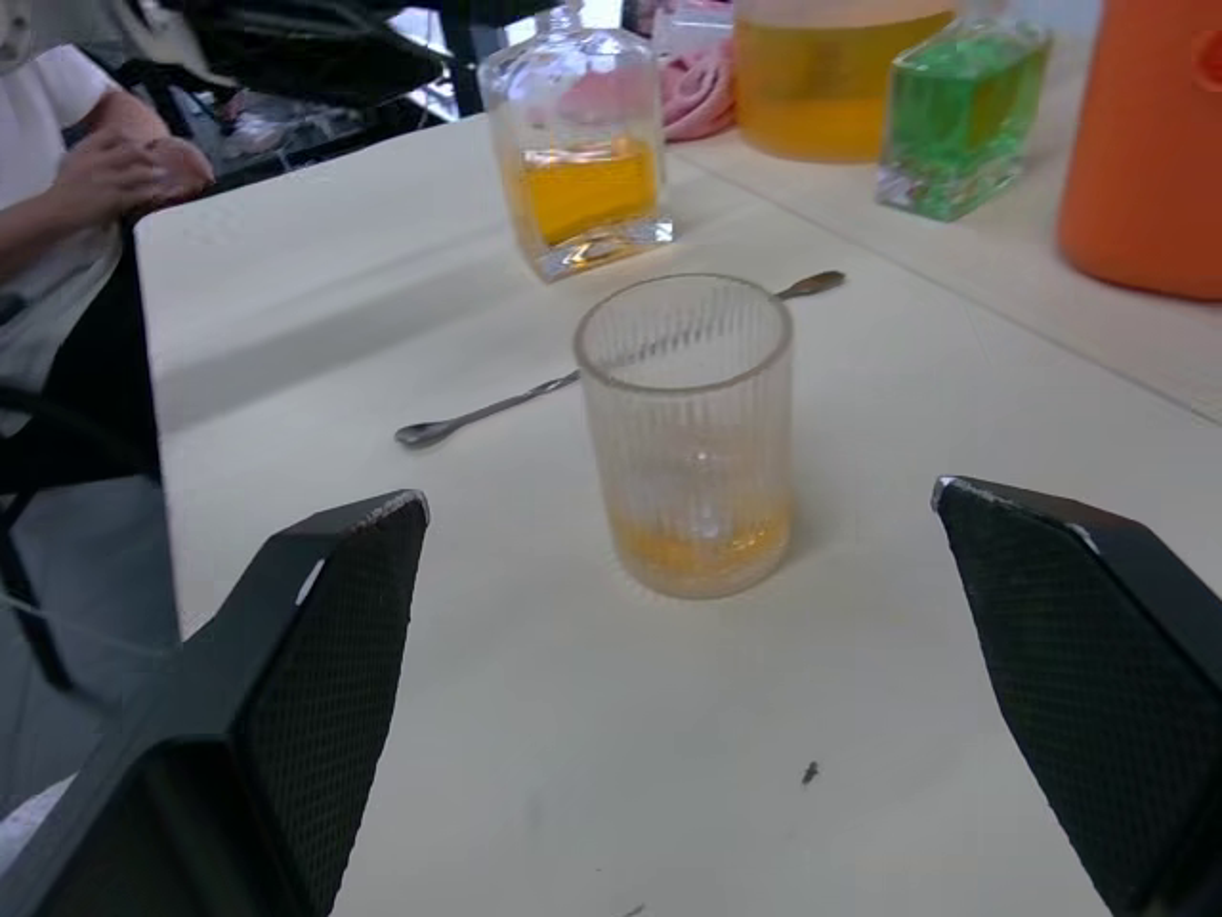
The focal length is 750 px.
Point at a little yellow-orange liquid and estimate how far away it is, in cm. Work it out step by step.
Pixel: (697, 551)
Endpoints: (621, 555), (783, 548)
Size in pixels = sqrt((783 - 621)**2 + (555 - 548)**2) = 162 px
True size ~ 5.7 cm
Distance = focal length * true size / size in pixels = 750 * 5.7 / 162 = 26.4 cm
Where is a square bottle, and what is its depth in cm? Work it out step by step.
Pixel: (577, 144)
Endpoints: (497, 155), (661, 119)
Size in pixels = sqrt((661 - 497)**2 + (155 - 119)**2) = 168 px
True size ~ 9.5 cm
Distance = focal length * true size / size in pixels = 750 * 9.5 / 168 = 42.4 cm
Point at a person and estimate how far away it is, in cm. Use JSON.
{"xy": [77, 172], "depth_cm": 85.6}
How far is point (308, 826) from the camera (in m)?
0.065
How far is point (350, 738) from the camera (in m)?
0.074
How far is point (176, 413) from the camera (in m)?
0.399
